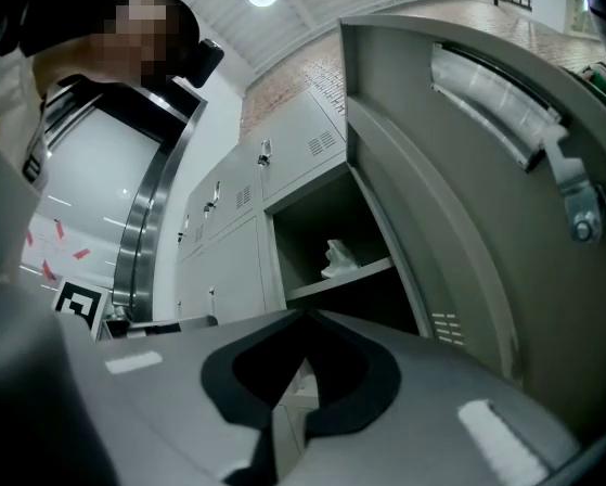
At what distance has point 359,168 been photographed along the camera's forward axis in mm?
287

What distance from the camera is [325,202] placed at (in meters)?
0.407

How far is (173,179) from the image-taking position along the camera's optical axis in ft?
2.662

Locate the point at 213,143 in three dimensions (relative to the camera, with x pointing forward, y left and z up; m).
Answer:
(1.252, 0.841, 0.903)

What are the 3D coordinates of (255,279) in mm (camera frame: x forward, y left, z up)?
(370, 110, -85)

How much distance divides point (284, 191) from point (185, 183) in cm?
90.9

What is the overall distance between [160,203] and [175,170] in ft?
0.901

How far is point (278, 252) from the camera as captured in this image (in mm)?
392

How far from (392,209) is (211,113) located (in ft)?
7.106

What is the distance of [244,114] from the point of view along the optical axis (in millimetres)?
1881

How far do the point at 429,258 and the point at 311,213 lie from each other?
0.320m

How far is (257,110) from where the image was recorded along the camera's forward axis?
5.489ft

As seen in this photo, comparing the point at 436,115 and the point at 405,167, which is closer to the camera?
the point at 436,115

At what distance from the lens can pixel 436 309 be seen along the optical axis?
163 millimetres

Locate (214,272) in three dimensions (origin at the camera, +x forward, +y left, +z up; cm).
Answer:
(47.5, 27.6, -9.5)

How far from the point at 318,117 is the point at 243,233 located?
0.399 metres

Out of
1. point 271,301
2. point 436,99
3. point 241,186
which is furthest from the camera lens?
point 241,186

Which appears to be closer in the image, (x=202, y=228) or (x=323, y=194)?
(x=323, y=194)

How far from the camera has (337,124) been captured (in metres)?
0.352

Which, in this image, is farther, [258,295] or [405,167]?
[258,295]

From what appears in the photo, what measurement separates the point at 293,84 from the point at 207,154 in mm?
1297

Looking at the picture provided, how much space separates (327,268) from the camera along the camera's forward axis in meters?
0.353

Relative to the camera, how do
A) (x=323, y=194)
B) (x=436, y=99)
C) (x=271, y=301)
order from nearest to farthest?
1. (x=436, y=99)
2. (x=271, y=301)
3. (x=323, y=194)
